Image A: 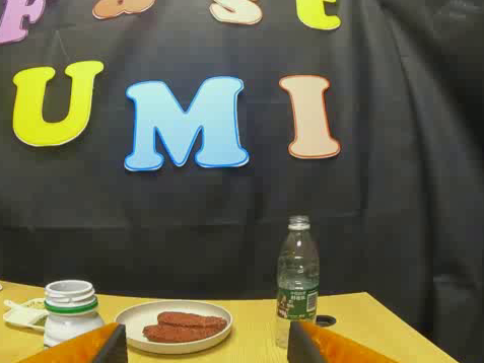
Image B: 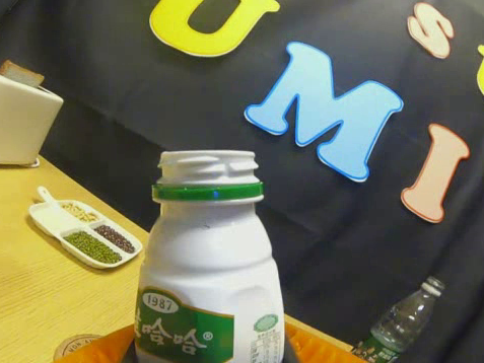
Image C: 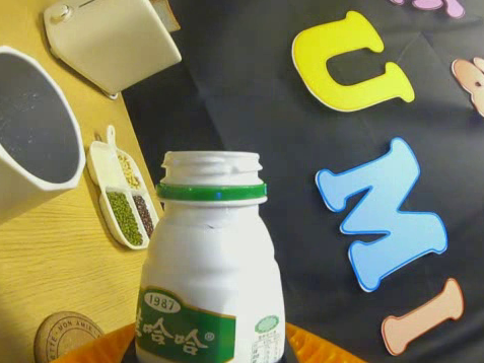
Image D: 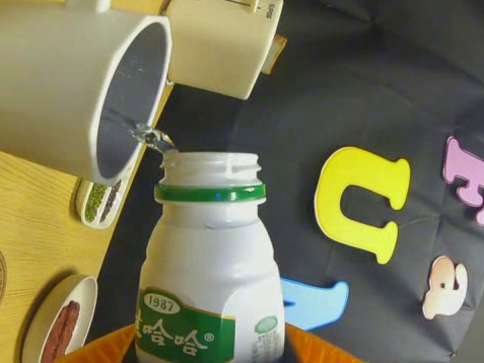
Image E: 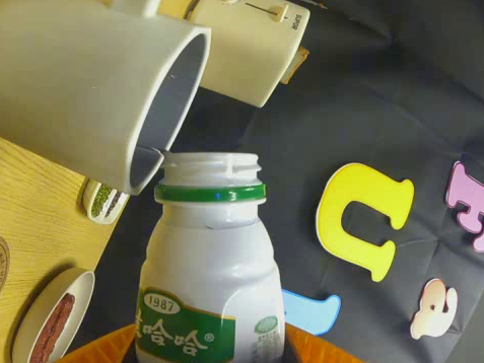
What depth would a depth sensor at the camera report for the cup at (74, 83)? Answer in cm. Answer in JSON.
{"result_cm": 7.3}
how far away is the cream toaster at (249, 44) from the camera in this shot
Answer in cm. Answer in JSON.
{"result_cm": 40.5}
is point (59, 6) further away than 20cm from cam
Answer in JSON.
{"result": false}
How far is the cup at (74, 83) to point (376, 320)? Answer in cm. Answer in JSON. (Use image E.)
{"result_cm": 95.1}
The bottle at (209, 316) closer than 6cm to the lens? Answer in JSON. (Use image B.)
{"result": false}
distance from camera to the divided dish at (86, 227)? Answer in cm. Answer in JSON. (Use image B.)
{"result_cm": 38.2}
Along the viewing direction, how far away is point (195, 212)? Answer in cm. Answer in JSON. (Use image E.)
{"result_cm": 9.8}
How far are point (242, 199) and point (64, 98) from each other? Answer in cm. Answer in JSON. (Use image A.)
{"result_cm": 61.5}
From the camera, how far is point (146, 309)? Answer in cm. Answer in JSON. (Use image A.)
{"result_cm": 54.0}
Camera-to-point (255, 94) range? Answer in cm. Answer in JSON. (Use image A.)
{"result_cm": 91.6}
